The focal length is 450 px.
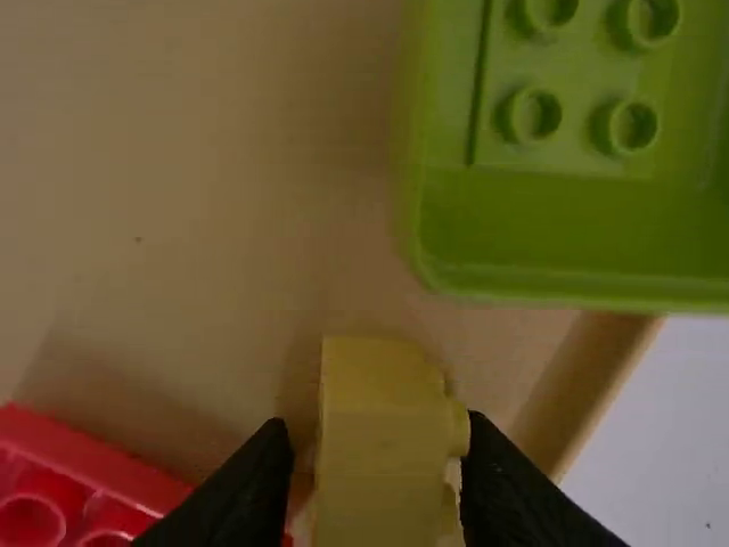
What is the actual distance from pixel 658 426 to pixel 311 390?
0.087m

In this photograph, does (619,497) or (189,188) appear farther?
(619,497)

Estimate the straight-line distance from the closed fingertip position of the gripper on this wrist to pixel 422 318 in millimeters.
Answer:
28

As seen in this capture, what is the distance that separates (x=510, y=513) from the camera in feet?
0.209

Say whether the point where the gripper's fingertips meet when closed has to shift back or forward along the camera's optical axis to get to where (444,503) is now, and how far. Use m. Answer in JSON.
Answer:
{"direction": "back", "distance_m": 0.019}

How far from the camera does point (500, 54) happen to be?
65 millimetres

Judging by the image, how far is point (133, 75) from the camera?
0.081 meters

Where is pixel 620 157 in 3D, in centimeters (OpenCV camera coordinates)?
(4.0, -1.9, 7.1)

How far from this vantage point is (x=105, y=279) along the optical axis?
88 mm

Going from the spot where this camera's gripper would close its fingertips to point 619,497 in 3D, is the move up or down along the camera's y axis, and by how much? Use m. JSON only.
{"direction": "down", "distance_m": 0.022}

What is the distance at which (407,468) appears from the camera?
68mm

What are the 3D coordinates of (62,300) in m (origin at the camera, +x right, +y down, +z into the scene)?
(-0.062, 0.004, 0.088)

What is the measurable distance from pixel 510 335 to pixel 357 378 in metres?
0.040

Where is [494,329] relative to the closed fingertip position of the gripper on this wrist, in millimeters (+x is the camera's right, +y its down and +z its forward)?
(26, -23, 2)

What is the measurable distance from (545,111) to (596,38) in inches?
0.53

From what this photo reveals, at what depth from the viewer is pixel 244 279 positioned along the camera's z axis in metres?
0.090

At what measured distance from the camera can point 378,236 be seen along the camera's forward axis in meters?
0.091

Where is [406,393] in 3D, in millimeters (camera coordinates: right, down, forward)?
(5, 18, 71)

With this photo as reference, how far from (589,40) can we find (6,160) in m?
0.103

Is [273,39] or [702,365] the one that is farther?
[702,365]

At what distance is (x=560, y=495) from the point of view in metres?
0.062

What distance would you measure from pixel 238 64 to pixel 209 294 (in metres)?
0.045

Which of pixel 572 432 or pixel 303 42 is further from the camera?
pixel 572 432

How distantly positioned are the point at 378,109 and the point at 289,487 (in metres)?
0.082

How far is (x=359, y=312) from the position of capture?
94 mm
